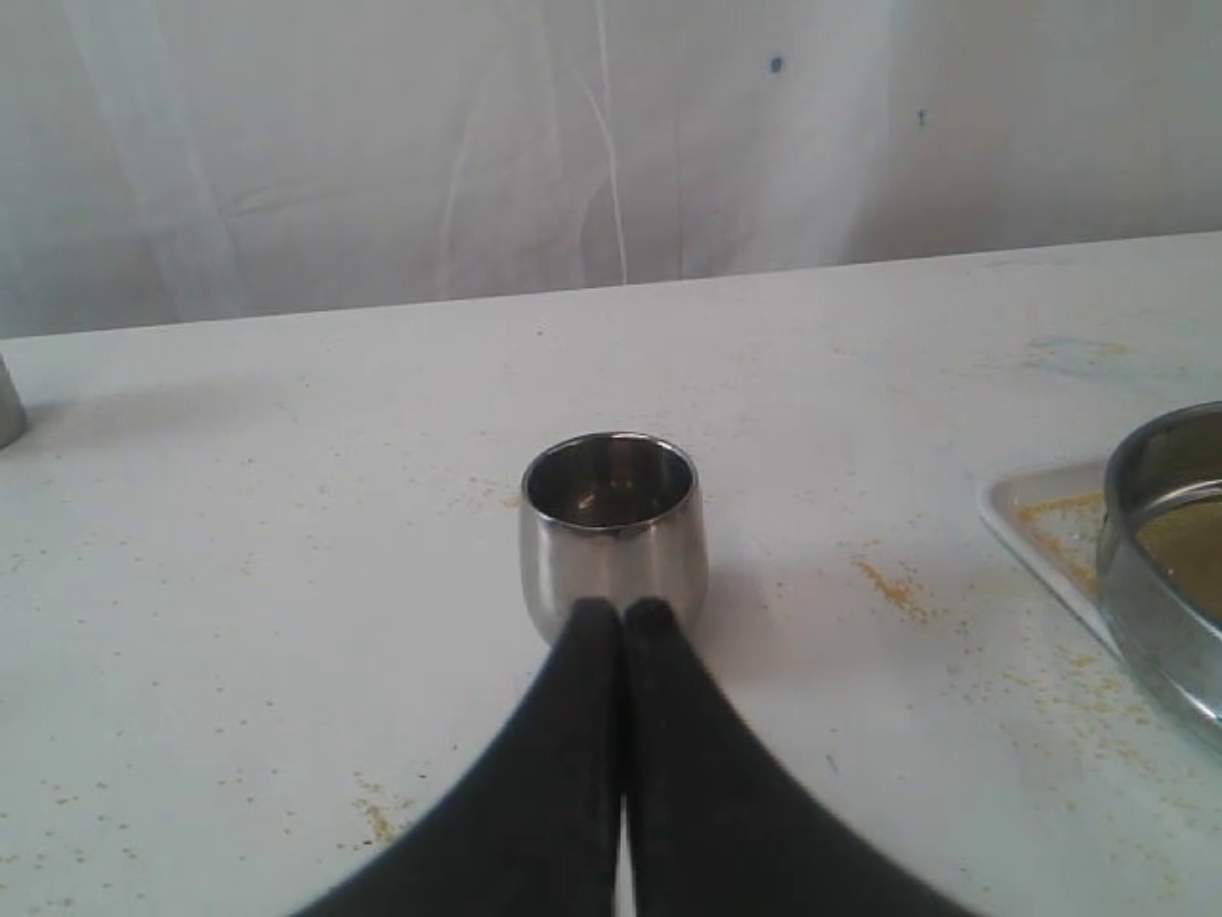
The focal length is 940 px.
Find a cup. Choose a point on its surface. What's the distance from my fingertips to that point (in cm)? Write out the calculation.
Where the fingertips would meet: pixel (621, 666), depth ≈ 12.0 cm
Cup: pixel (615, 533), depth ≈ 32.7 cm
Forward = object depth - fingertip depth = 32.7 - 12.0 = 20.7 cm
Right of the fingertips ≈ 0.1 cm
Down from the fingertips ≈ 0.9 cm
Straight-line distance = sqrt(forward^2 + right^2 + down^2) = sqrt(20.7^2 + 0.1^2 + 0.9^2) = 20.7 cm
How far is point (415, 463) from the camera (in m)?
0.519
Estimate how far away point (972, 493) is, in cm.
46.0
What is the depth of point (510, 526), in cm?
45.9
